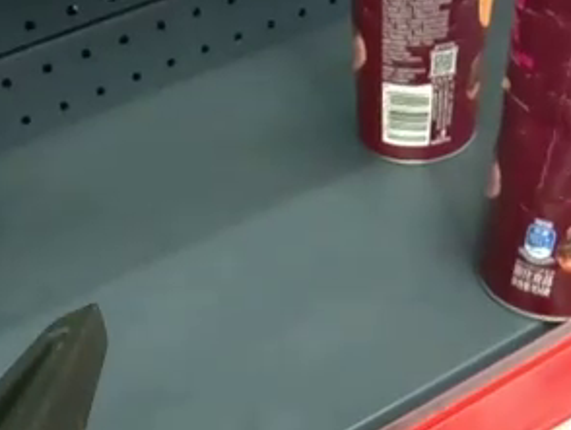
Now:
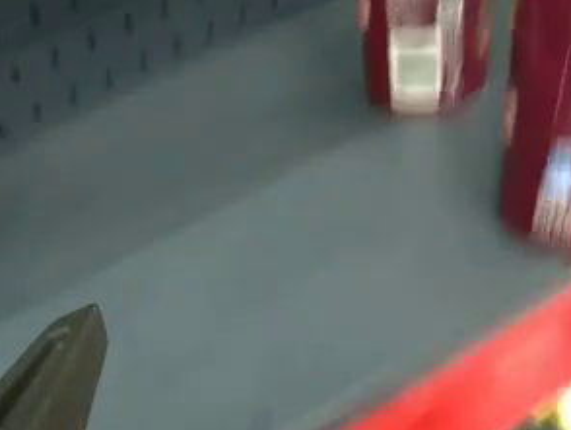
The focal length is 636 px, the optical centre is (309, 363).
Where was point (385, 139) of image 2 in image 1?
[374, 180]
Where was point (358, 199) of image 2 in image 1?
[345, 239]
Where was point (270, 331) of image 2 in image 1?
[253, 369]
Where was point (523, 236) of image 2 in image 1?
[500, 294]
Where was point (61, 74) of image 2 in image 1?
[53, 86]
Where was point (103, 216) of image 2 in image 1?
[90, 236]
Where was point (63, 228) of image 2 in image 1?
[48, 245]
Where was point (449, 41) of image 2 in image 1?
[442, 92]
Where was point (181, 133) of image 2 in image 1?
[172, 155]
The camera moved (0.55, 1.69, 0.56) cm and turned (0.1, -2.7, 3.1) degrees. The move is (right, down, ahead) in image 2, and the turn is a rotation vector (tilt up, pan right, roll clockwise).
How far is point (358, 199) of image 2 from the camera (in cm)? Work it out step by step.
In image 1: (345, 239)
Lens distortion: small
Corrected for the turn = (345, 239) rotated by (-0.1, 2.7, -3.1) degrees = (368, 237)
Parallax in y = 237 - 199 = 38 px
Pixels from centre = 237 - 363 = -126 px
Depth = (focal length * move down - pixels from centre * move ahead) / parallax = (636 * 1.69 - (-126) * 0.56) / 38 = (1074.84 - (-70.56)) / 38 = 1145.4 / 38 = 30.1 cm
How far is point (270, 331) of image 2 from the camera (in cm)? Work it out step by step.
In image 1: (253, 369)
Lens distortion: small
Corrected for the turn = (253, 369) rotated by (-0.1, 2.7, -3.1) degrees = (284, 372)
Parallax in y = 372 - 331 = 41 px
Pixels from centre = 372 - 363 = 9 px
Depth = (focal length * move down - pixels from centre * move ahead) / parallax = (636 * 1.69 - 9 * 0.56) / 41 = (1074.84 - 5.04) / 41 = 1069.8 / 41 = 26.1 cm
